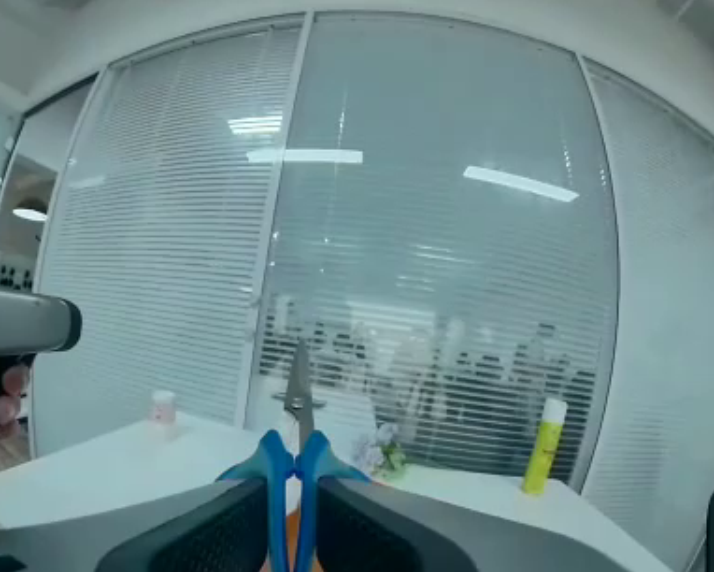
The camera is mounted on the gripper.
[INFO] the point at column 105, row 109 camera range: 0.879 meters
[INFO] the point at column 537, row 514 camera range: 0.464 meters
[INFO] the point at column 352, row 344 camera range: 0.735 meters
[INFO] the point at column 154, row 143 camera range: 0.833 meters
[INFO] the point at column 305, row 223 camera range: 0.782 meters
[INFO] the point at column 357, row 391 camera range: 0.716 meters
